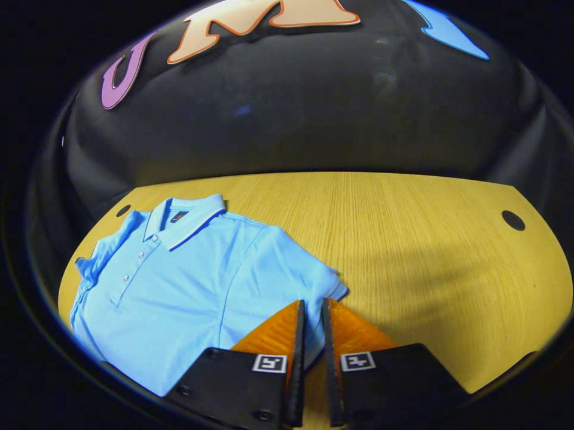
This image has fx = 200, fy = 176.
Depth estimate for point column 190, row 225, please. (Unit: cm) 26.6 centimeters from the camera.
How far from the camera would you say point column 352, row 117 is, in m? Point column 352, row 117 sits about 0.266 meters away.
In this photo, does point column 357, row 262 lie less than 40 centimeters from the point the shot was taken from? yes
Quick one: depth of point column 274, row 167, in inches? Estimated at 14.4 inches.
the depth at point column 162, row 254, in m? Somewhere near 0.233 meters.
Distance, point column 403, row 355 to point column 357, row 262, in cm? I'd say 13.4 centimeters.
